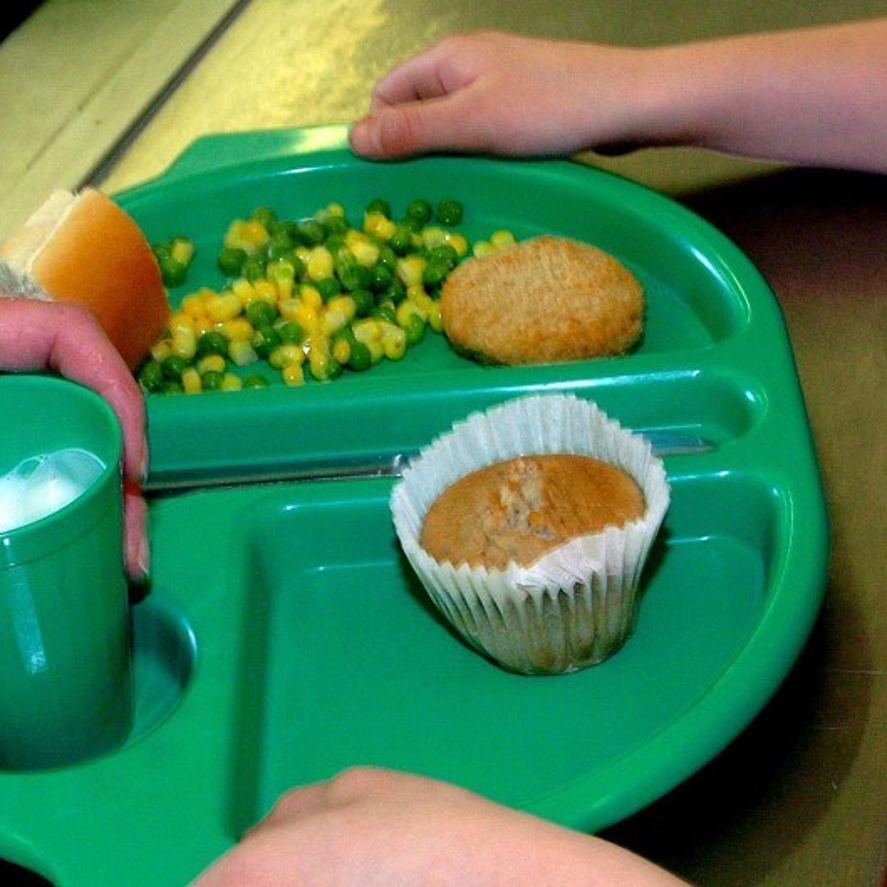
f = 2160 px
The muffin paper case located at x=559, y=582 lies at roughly 549 mm from the camera.
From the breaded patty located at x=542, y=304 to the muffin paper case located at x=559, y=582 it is 137 mm.
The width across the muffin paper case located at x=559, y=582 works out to 73 mm.
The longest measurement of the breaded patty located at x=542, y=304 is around 63 mm.
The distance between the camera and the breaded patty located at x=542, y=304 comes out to 661 mm.
